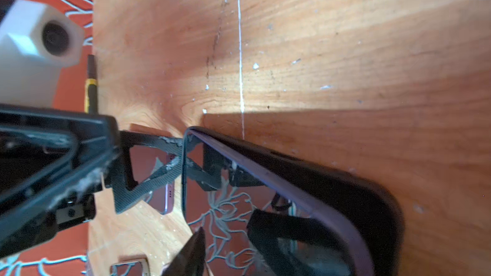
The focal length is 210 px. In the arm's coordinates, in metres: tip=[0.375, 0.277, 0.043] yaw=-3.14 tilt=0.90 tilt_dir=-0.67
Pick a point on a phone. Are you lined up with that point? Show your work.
Phone: pixel (129, 273)
Going straight down, the gripper lands at: (269, 235)
Gap right in the image ≈ -0.255 m
Gap up in the image ≈ -0.129 m
Image right, in the arm's axes = (cos(yaw), sin(yaw)) = (cos(-3.14), sin(-3.14)) = (-1.000, -0.002)
Image up, in the arm's axes = (-sin(yaw), cos(yaw)) = (0.002, -1.000)
Move = gap right × image right + gap up × image up = -0.255 × (-1.000, -0.002) + (-0.129) × (0.002, -1.000) = (0.255, 0.130) m
Goal = tip + move = (0.375, 0.277) + (0.255, 0.130) = (0.630, 0.407) m
Length of the move = √(0.255² + 0.130²) = 0.286 m
Lined up (within 0.02 m)? 0.286 ≥ 0.02, so no
